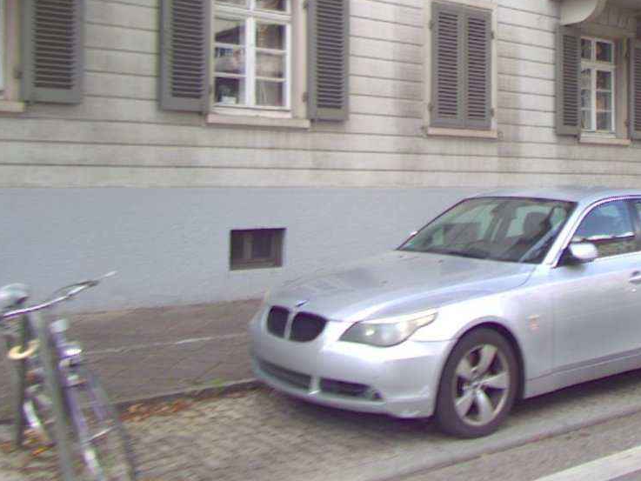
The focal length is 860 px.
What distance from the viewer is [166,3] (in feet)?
30.5

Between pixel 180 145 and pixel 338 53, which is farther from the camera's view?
pixel 338 53

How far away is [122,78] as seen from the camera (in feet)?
30.2

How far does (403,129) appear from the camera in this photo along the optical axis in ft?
37.3

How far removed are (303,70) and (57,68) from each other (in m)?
2.98

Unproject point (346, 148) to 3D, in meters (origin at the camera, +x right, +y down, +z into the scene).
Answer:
(0.34, -1.12, 10.86)

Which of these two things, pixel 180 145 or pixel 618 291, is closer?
pixel 618 291

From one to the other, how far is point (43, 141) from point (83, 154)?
41 cm

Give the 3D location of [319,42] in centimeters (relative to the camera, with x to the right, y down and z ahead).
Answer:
(0, -233, 1042)

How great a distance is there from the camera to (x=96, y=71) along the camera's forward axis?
9.00m

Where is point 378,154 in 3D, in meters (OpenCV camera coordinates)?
(0.77, -1.08, 11.15)

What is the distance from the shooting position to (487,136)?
12.2m

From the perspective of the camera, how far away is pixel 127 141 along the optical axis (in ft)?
30.4

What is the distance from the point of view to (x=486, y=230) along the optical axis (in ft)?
20.2

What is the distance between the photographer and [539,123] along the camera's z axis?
507 inches

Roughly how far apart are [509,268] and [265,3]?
20.7ft

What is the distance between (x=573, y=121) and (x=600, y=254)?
7219 mm

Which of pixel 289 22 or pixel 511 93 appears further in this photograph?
pixel 511 93

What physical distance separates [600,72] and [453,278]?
34.4 feet

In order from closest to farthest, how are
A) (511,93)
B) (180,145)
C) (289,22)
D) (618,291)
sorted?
(618,291) < (180,145) < (289,22) < (511,93)

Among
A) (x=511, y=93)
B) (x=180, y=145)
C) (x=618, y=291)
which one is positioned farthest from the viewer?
(x=511, y=93)

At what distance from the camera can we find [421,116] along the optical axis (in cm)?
1155

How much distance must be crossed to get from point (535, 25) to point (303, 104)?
176 inches
